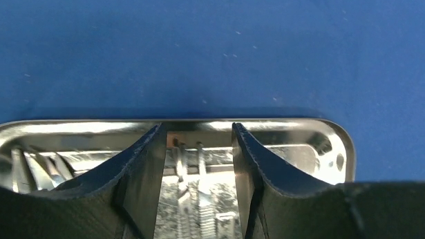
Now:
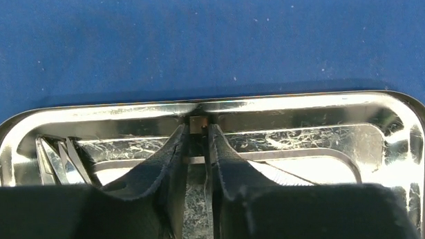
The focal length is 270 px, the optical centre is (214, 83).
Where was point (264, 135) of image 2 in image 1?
[225, 151]
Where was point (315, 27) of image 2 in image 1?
[271, 65]
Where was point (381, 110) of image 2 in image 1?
[316, 134]
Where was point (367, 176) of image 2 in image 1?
hidden
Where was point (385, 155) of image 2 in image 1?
[317, 170]
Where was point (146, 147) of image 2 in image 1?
hidden
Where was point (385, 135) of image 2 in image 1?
[319, 154]
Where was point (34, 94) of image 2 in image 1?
[17, 104]
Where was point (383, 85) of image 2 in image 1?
[319, 115]
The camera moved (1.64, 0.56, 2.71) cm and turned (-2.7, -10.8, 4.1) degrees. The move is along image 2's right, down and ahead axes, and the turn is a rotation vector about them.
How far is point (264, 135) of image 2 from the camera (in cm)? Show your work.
Same point in image 1: (225, 151)
Lens distortion: small
Without the rotation = (225, 151) rotated by (2.7, 10.8, -4.1) degrees = (281, 136)
Parallax in x = 281 − 264 = 17 px
Pixels from centre = 281 − 214 = 67 px
Depth = (focal length × move right − pixels from centre × move ahead) / parallax = (270 × 1.64 − 67 × 2.71) / 17 = (442.8 − 181.57) / 17 = 261.23 / 17 = 15.4 cm
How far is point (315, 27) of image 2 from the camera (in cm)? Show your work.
Same point in image 1: (271, 65)
Lens distortion: small
Without the rotation = (271, 65) rotated by (2.7, 10.8, -4.1) degrees = (325, 44)
Parallax in y = 44 − 27 = 17 px
Pixels from centre = 44 − 83 = -39 px
Depth = (focal length × move down − pixels from centre × move ahead) / parallax = (270 × 0.56 − (-39) × 2.71) / 17 = (151.2 − (-105.69)) / 17 = 256.89 / 17 = 15.1 cm
